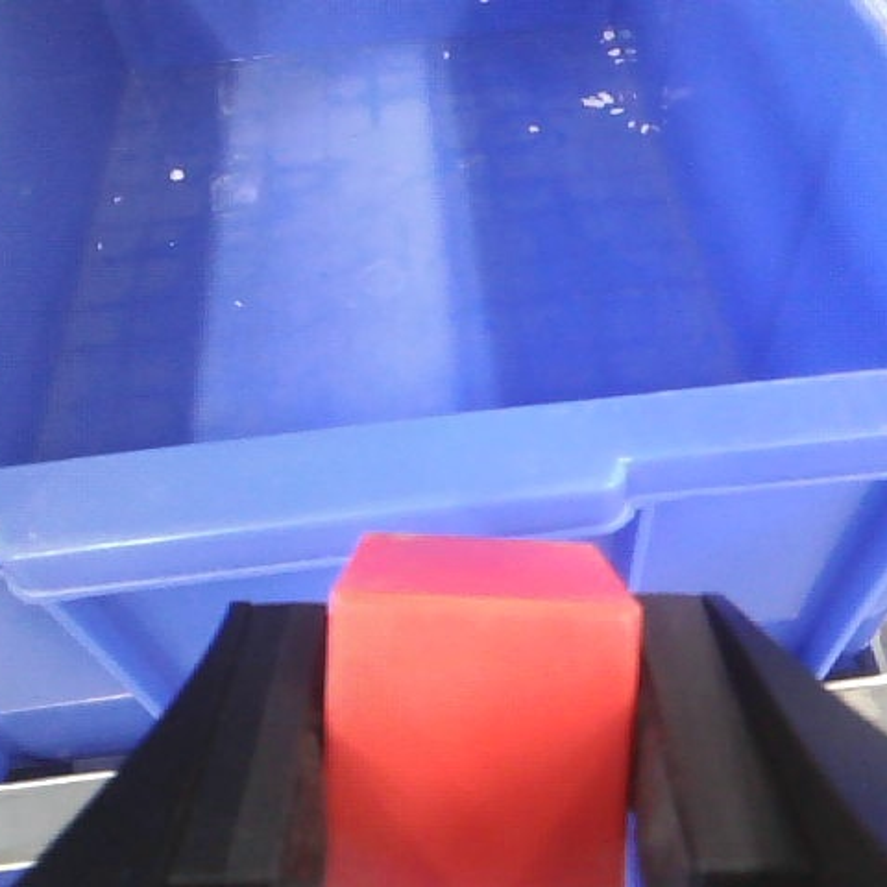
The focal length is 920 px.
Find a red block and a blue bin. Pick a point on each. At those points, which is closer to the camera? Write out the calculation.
Red block: pixel (485, 655), depth ≈ 9.4 cm
Blue bin: pixel (686, 285), depth ≈ 44.7 cm
Depths: 9.4 < 44.7
Answer: red block
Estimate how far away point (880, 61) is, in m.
0.269
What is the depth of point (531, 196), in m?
0.498
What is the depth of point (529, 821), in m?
0.097
